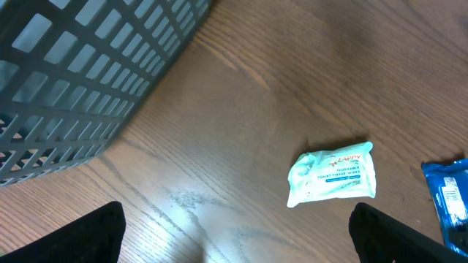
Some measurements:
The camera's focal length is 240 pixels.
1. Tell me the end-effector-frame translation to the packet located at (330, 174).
13.1 centimeters right; 12.3 centimeters down; 19.6 centimeters forward
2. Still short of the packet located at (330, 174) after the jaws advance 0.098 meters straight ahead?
yep
